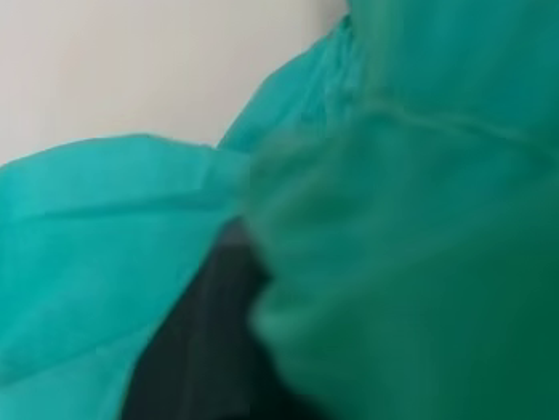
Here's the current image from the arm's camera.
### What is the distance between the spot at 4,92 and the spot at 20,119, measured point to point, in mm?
The vector from the spot at 4,92 to the spot at 20,119 has a length of 21 mm.

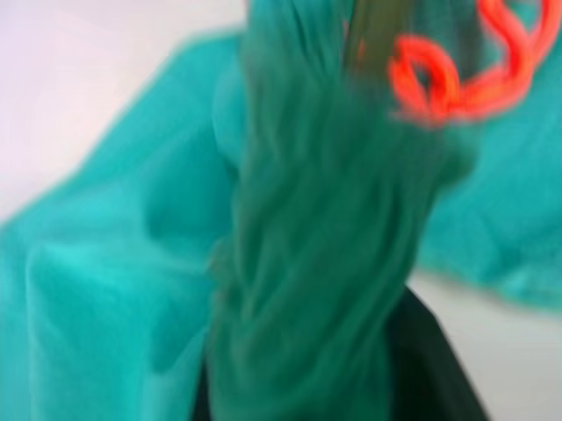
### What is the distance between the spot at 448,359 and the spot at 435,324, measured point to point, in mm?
The vector from the spot at 448,359 to the spot at 435,324 has a length of 8 mm.

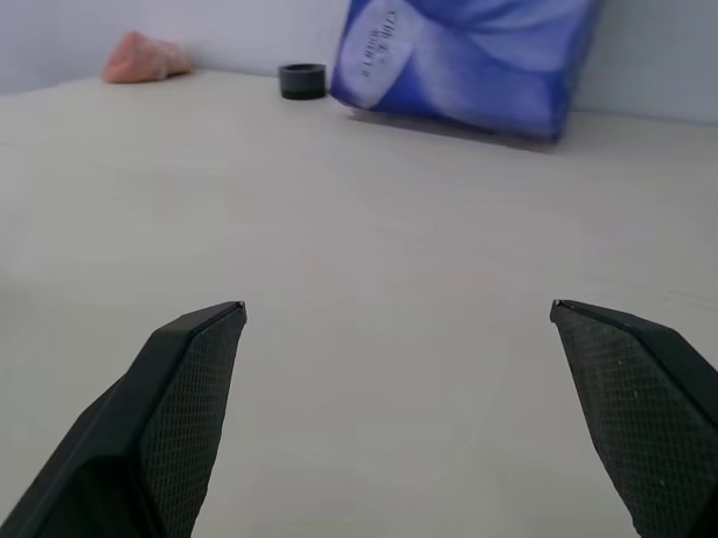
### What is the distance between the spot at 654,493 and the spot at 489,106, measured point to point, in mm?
The vector from the spot at 654,493 to the spot at 489,106 has a length of 406 mm.

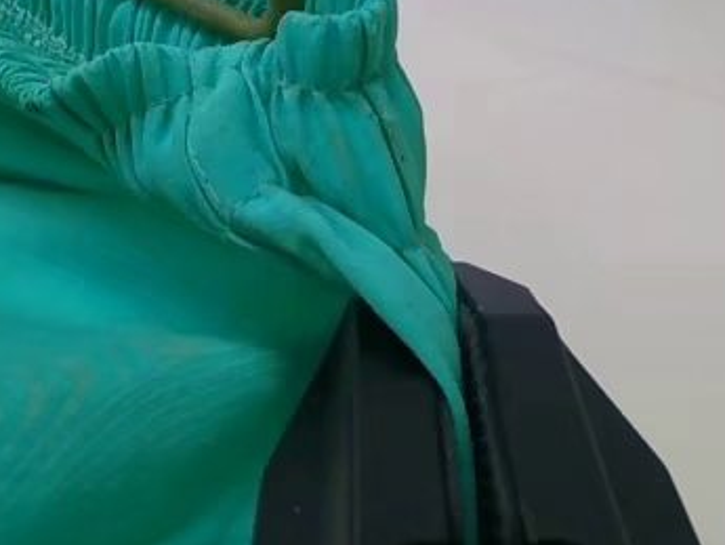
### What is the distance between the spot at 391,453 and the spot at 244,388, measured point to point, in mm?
The vector from the spot at 391,453 to the spot at 244,388 has a length of 30 mm.

